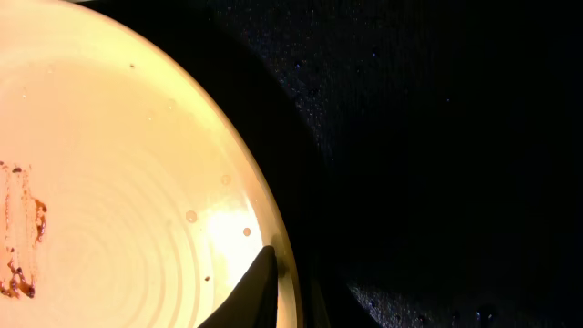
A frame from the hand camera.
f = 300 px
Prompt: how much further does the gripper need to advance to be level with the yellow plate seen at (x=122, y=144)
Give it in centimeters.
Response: ~3 centimeters

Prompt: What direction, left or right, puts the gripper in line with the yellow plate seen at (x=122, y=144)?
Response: left

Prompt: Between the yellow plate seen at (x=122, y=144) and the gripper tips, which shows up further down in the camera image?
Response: the gripper tips

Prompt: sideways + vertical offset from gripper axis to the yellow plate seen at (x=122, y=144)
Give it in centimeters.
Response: 6 centimeters to the left and 3 centimeters up

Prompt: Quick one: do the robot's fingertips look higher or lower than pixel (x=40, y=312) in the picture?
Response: higher

